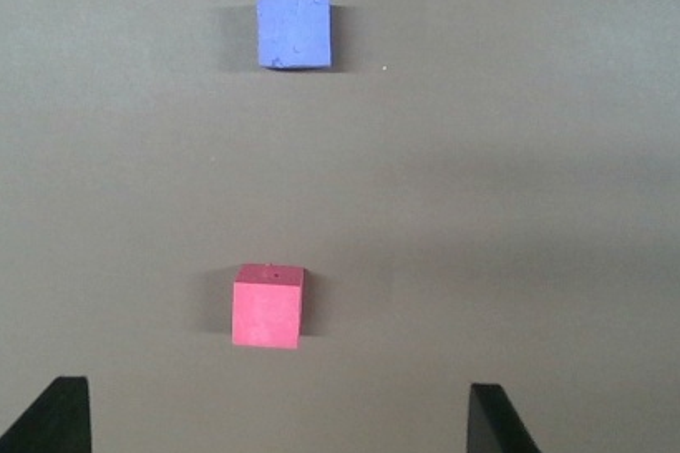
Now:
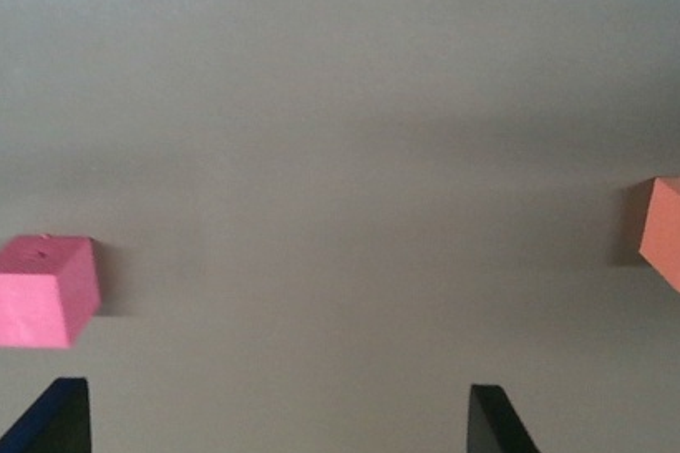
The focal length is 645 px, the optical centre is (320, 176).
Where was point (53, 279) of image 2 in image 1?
[298, 290]
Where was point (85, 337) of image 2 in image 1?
[283, 353]
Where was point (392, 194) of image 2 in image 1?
[540, 243]
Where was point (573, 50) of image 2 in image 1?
[672, 144]
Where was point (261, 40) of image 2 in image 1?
[458, 124]
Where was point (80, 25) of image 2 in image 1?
[328, 105]
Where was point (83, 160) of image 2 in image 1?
[311, 205]
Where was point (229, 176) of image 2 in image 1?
[421, 223]
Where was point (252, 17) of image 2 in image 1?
[454, 108]
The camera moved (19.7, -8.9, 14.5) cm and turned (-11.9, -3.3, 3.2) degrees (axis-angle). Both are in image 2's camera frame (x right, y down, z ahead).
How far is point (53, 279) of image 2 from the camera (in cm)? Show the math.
In image 1: (298, 290)
Lens distortion: small
Without the rotation = (298, 290) rotated by (11.9, 3.3, -3.2) degrees = (338, 155)
Parallax in x = 338 - 53 = 285 px
Pixels from centre = 338 - 320 = 18 px
Depth = (focal length * move right - pixels from centre * move ahead) / parallax = (645 * 19.7 - 18 * 14.5) / 285 = (12706.5 - 261) / 285 = 12445.5 / 285 = 43.7 cm
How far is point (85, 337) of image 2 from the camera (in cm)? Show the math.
In image 1: (283, 353)
Lens distortion: small
Without the rotation = (283, 353) rotated by (11.9, 3.3, -3.2) degrees = (327, 215)
Parallax in x = 327 - 85 = 242 px
Pixels from centre = 327 - 320 = 7 px
Depth = (focal length * move right - pixels from centre * move ahead) / parallax = (645 * 19.7 - 7 * 14.5) / 242 = (12706.5 - 101.5) / 242 = 12605 / 242 = 52.1 cm
